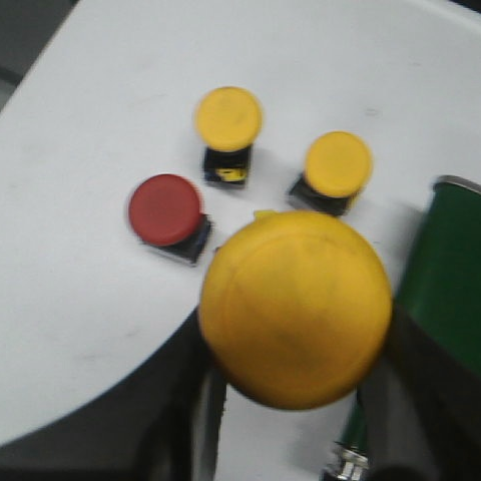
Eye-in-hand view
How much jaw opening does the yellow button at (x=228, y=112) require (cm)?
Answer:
A grasp on the yellow button at (x=228, y=112) requires a jaw opening of about 3.5 cm.
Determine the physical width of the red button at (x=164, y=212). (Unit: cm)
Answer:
In reality, the red button at (x=164, y=212) is 3.6 cm wide.
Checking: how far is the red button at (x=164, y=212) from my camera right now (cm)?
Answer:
The estimated depth of the red button at (x=164, y=212) from the camera is 25.1 cm.
